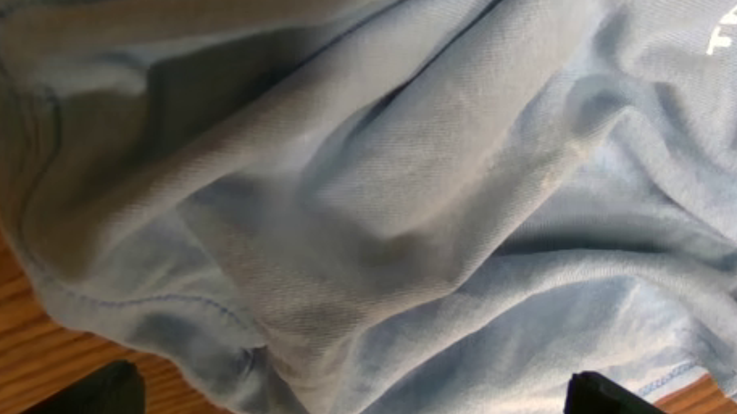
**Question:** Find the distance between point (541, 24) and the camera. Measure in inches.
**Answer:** 5.2

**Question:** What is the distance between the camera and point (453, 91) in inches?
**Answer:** 5.3

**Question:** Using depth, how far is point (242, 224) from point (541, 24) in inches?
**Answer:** 3.7

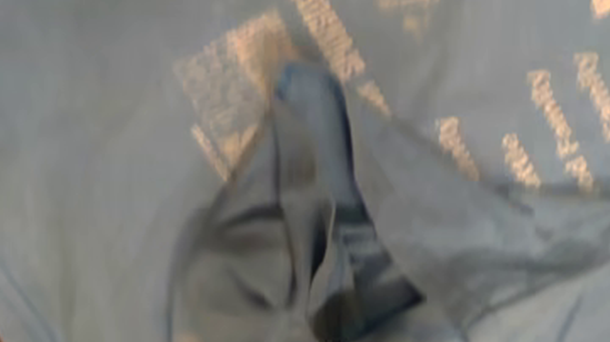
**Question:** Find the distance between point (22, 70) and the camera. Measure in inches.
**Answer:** 9.3

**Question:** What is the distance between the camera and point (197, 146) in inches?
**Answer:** 9.4

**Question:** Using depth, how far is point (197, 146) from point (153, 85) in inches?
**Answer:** 1.2

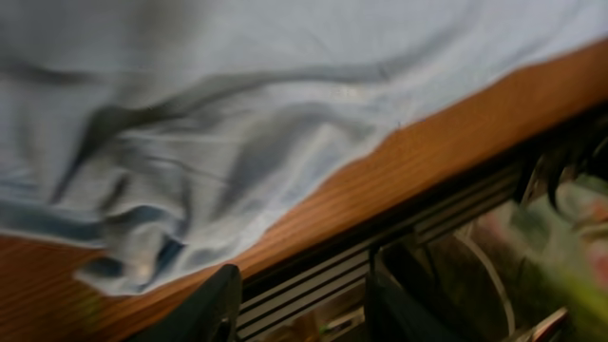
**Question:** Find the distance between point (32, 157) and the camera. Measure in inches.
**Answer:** 5.4

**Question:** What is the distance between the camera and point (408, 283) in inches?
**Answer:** 10.0

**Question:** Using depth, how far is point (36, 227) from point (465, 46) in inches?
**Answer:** 10.8

